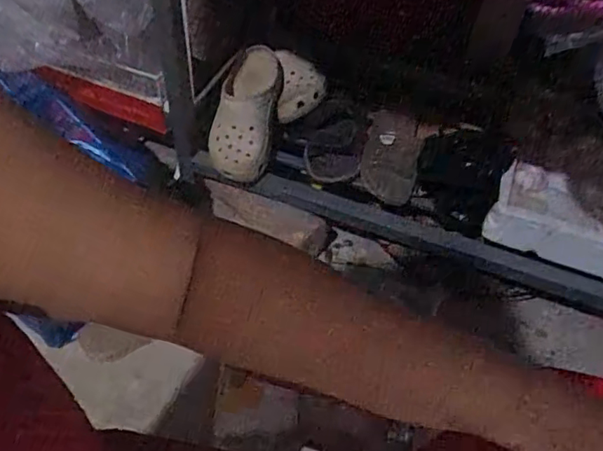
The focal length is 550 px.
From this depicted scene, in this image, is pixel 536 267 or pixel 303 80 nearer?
pixel 536 267

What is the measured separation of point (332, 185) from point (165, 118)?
0.316 m

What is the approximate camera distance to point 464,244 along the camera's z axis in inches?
34.68

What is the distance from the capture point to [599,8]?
0.456 metres

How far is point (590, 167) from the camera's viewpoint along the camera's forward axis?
0.878m

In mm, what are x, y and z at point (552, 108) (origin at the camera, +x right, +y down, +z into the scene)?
(370, -172, 809)

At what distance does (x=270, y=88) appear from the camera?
938 millimetres

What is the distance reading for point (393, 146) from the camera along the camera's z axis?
916 mm

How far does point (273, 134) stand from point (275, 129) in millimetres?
13

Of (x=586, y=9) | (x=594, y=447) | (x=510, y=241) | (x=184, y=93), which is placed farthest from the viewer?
(x=184, y=93)

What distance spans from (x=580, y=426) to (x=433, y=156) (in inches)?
28.13

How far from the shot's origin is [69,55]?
0.907 m

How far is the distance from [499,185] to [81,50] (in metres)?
0.694

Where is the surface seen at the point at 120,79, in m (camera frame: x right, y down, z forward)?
(-0.309, -0.250, 0.937)

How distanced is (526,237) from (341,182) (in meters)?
0.309

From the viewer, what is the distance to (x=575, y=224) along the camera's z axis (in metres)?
0.789

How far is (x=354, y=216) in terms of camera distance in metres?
0.927

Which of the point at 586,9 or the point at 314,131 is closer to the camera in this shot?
the point at 586,9

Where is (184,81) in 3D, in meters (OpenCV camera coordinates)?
(-0.196, -0.242, 0.921)

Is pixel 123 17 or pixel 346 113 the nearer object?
pixel 123 17

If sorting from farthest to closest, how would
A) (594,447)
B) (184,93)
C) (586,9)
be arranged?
(184,93), (586,9), (594,447)

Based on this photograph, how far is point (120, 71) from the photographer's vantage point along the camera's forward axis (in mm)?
927

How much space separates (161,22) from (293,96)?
0.253 metres
